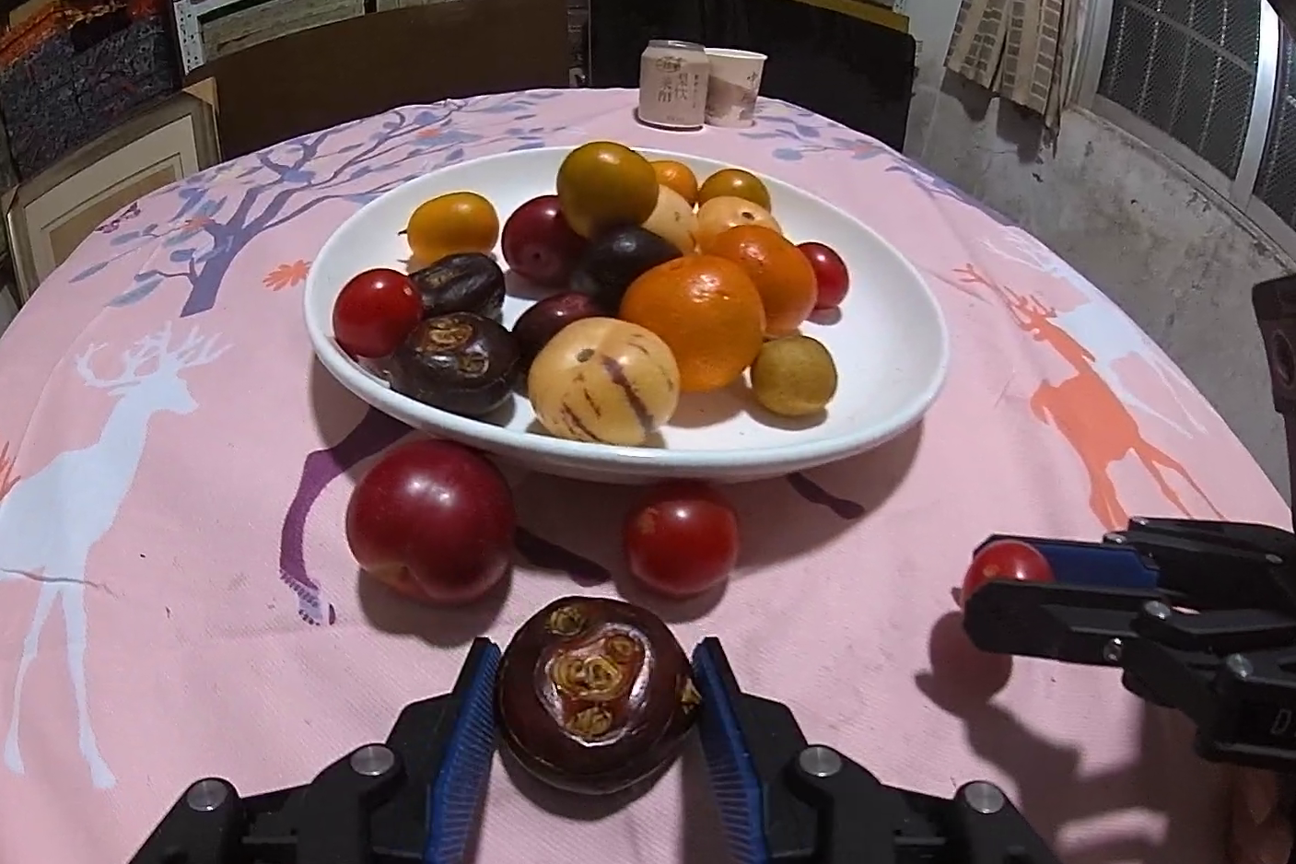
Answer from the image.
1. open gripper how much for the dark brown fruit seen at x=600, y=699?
Around 3.9 cm
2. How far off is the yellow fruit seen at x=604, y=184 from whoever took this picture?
Around 17.0 cm
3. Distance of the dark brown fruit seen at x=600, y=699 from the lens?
Around 10.2 cm
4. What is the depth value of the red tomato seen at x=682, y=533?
Around 13.1 cm
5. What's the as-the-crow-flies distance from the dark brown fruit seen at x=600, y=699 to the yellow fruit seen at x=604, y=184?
Around 16.2 cm
